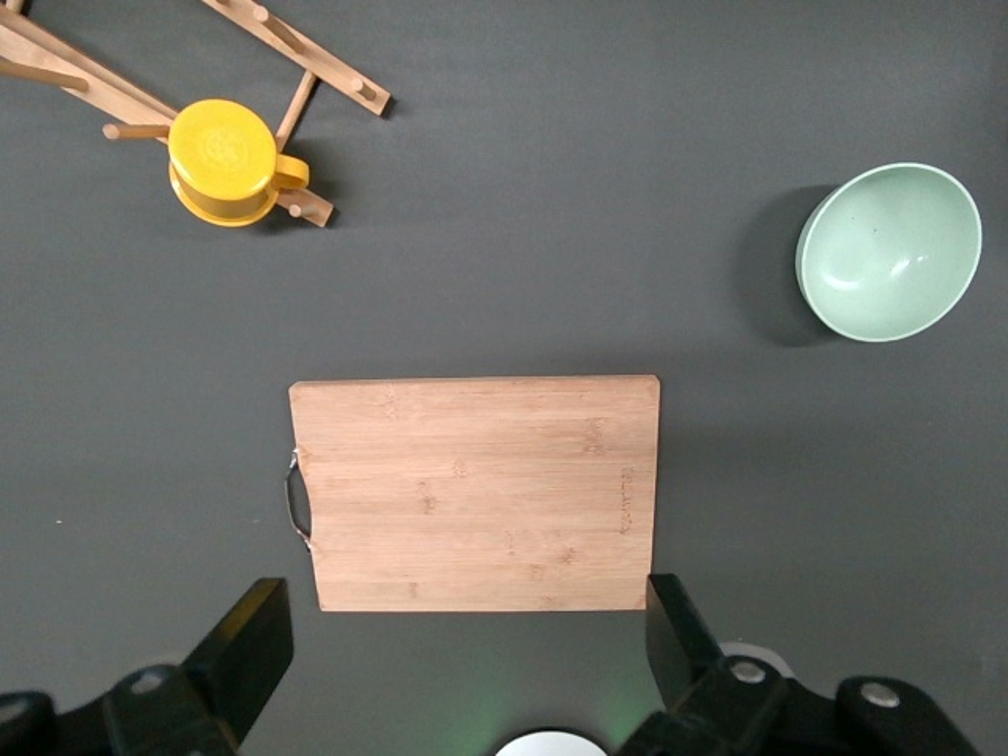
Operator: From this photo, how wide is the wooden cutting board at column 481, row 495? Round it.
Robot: Around 33 centimetres.
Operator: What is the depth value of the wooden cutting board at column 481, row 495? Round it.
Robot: Around 57 centimetres.
